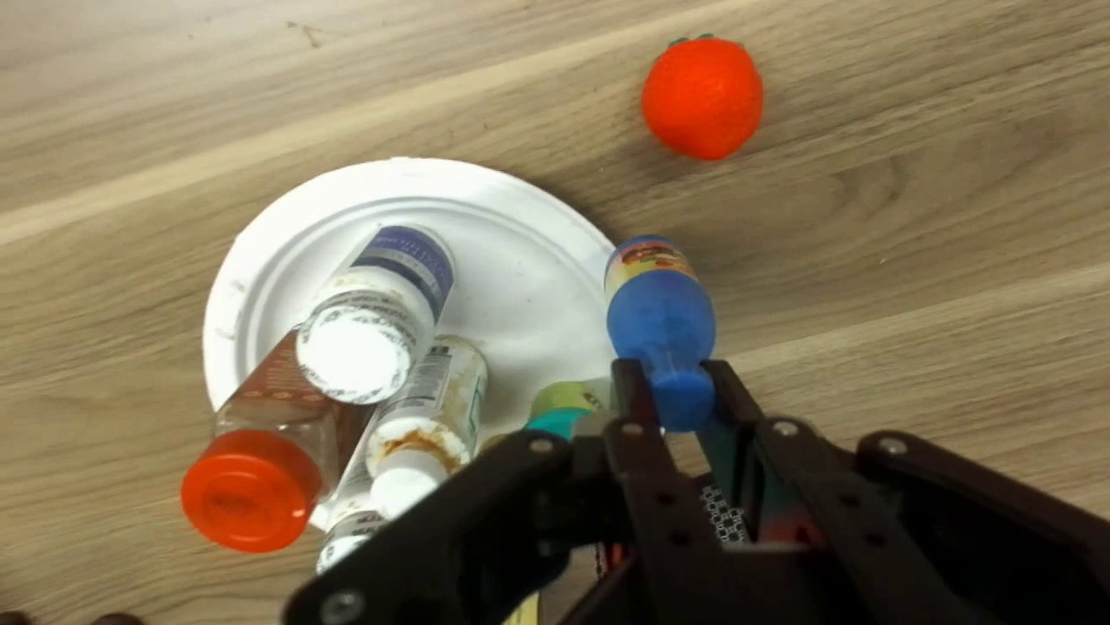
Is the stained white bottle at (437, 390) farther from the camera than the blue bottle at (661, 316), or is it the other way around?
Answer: The stained white bottle.
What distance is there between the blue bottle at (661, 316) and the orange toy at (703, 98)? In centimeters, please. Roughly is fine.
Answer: 9 centimeters.
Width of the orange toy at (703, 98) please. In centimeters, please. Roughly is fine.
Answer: 4 centimeters.
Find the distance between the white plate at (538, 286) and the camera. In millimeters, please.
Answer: 297 millimeters.
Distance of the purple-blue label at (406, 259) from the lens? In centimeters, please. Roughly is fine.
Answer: 25 centimeters.
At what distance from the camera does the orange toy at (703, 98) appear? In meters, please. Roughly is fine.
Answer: 0.22 meters.
